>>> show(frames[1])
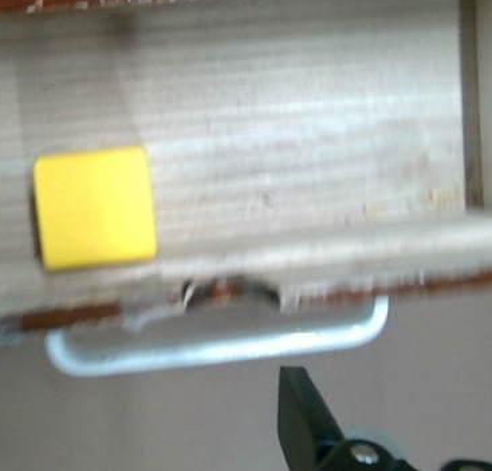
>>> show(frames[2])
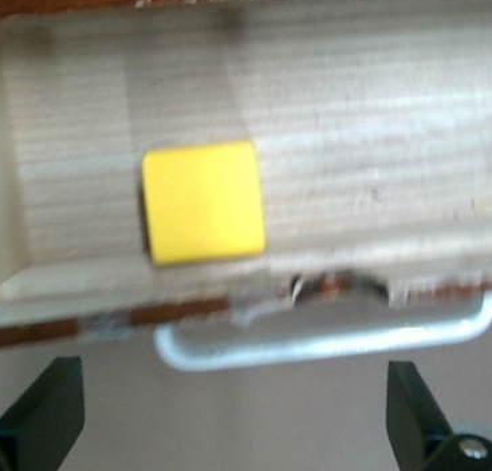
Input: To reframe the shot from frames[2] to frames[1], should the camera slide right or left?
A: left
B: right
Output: B
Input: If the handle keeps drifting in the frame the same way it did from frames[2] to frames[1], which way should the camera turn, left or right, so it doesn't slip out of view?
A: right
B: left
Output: B
